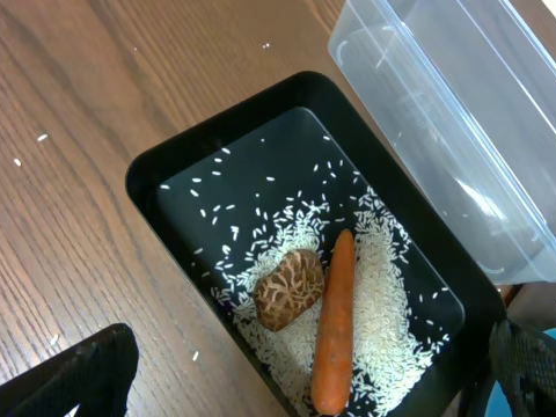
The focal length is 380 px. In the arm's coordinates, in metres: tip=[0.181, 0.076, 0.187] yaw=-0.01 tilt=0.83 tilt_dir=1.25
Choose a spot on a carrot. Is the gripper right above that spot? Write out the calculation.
Carrot: pixel (334, 324)
Spot straight below the gripper: (227, 336)
Offset right in the image: about 0.074 m
Offset up in the image: about 0.009 m
Image right, in the arm's axes = (cos(yaw), sin(yaw)) = (cos(-0.01), sin(-0.01)) = (1.000, -0.010)
Image up, in the arm's axes = (-sin(yaw), cos(yaw)) = (0.010, 1.000)
Move = offset right * image right + offset up * image up = 0.074 * (1.000, -0.010) + 0.009 * (0.010, 1.000) = (0.074, 0.008) m
Target = tip + move = (0.181, 0.076) + (0.074, 0.008) = (0.255, 0.084) m
Length of the move = sqrt(0.074^2 + 0.008^2) = 0.074 m
Lined up (within 0.02 m)? 0.074 >= 0.02, so no
